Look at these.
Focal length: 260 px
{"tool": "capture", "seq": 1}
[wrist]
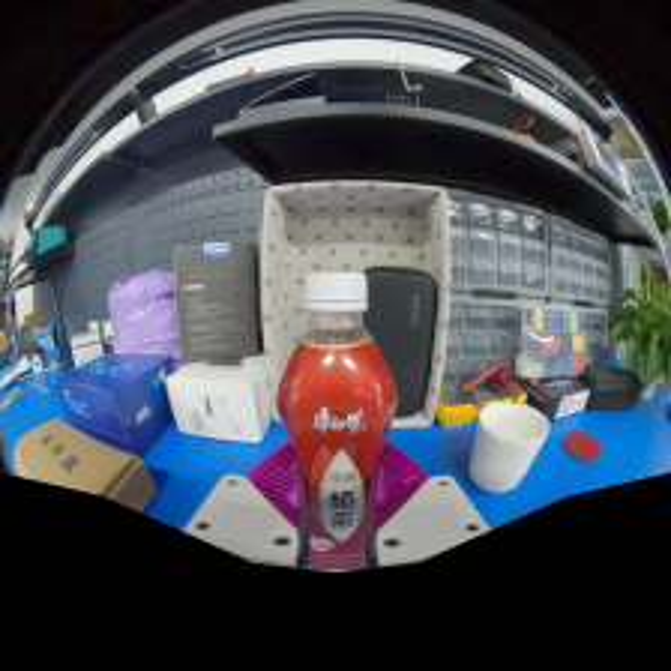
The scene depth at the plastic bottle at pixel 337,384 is 0.09 meters.
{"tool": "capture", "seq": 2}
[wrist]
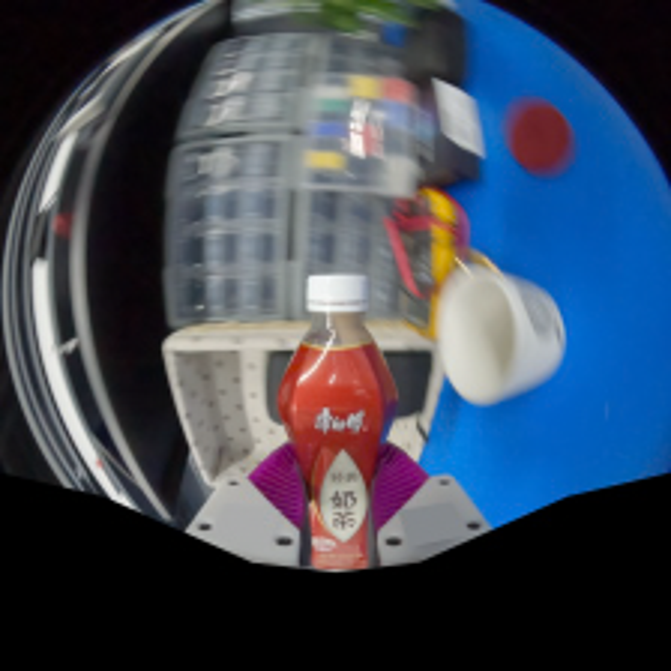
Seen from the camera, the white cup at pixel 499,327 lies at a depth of 0.19 meters.
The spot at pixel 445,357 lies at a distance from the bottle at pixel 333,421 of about 0.14 meters.
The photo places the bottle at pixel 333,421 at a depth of 0.09 meters.
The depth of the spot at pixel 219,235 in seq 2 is 0.31 meters.
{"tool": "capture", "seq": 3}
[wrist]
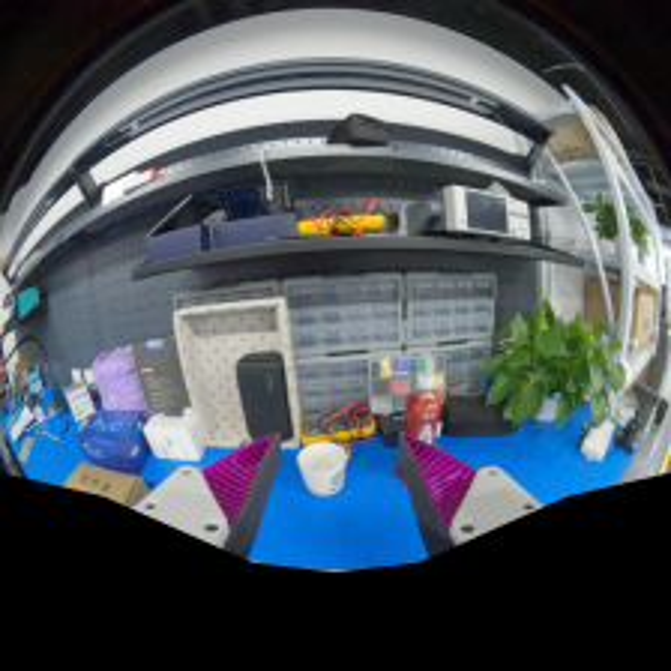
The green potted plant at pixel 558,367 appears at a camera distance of 0.44 meters.
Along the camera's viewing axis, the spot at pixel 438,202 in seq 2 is 0.26 meters out.
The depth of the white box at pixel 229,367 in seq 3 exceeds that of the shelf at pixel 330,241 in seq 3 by 0.16 meters.
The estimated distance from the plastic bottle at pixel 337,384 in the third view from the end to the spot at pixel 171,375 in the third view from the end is 0.34 meters.
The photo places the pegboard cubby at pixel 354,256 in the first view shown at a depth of 0.40 meters.
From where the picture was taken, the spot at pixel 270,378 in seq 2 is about 0.29 meters away.
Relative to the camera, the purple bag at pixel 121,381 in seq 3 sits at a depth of 0.53 meters.
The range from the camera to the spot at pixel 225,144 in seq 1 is 0.29 meters.
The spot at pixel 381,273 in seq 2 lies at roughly 0.38 meters from the camera.
